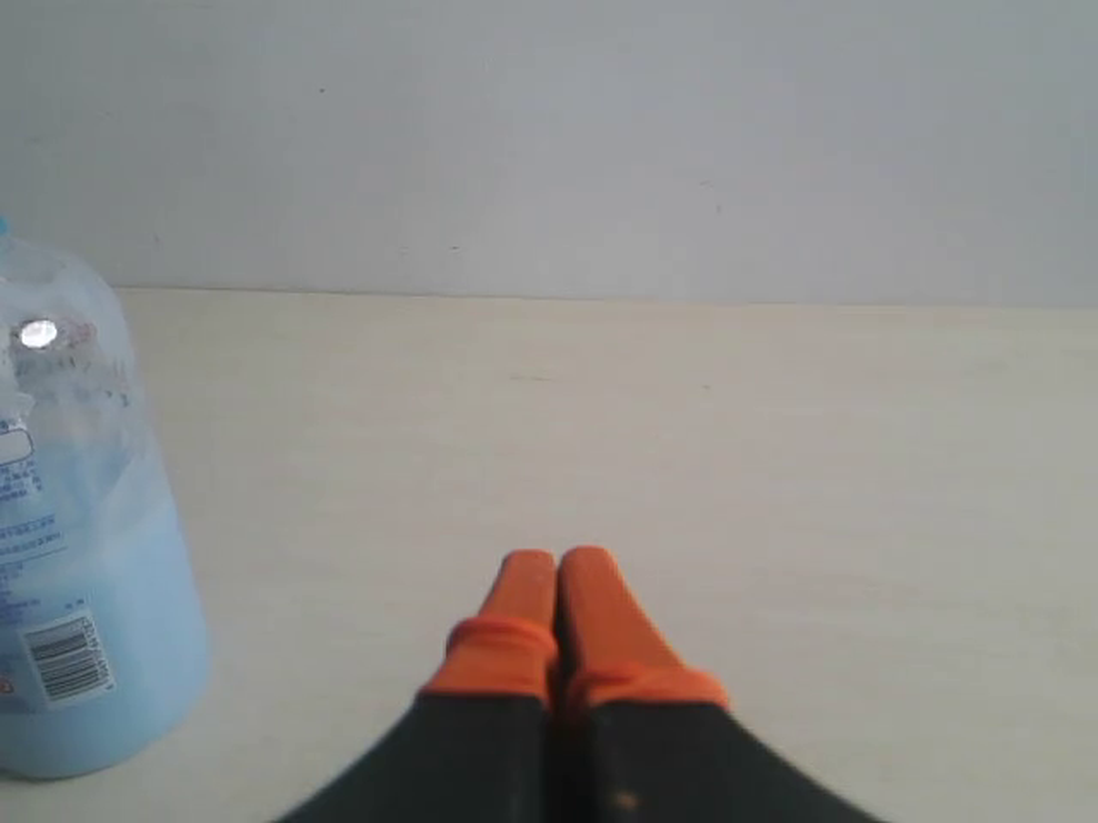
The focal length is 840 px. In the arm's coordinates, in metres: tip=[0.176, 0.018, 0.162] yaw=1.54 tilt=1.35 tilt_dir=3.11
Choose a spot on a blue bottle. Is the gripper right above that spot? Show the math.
Blue bottle: pixel (78, 564)
Where the gripper would land: below the picture
Error right in the picture ≈ -0.151 m
Error up in the picture ≈ 0.118 m
Picture right, in the arm's axes = (cos(yaw), sin(yaw)) = (cos(1.54), sin(1.54)) = (0.031, 1.000)
Picture up, in the arm's axes = (-sin(yaw), cos(yaw)) = (-1.000, 0.031)
Move = error right * picture right + error up * picture up = -0.151 * (0.031, 1.000) + 0.118 * (-1.000, 0.031) = (-0.123, -0.147) m
Goal = tip + move = (0.176, 0.018) + (-0.123, -0.147) = (0.053, -0.129) m
Distance to move = sqrt((-0.123)^2 + (-0.147)^2) = 0.192 m
Lined up (within 0.02 m)? 0.192 >= 0.02, so no
